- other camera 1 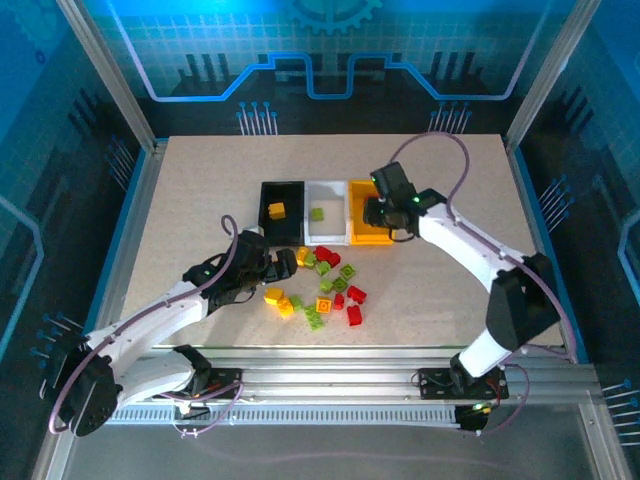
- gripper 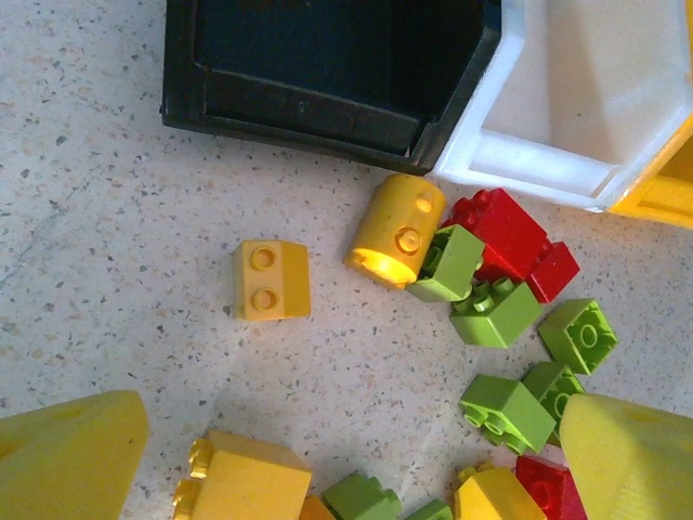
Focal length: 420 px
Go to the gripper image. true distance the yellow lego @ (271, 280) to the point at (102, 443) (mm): 93
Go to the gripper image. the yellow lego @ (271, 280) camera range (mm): 167
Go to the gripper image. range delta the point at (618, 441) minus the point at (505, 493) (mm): -127
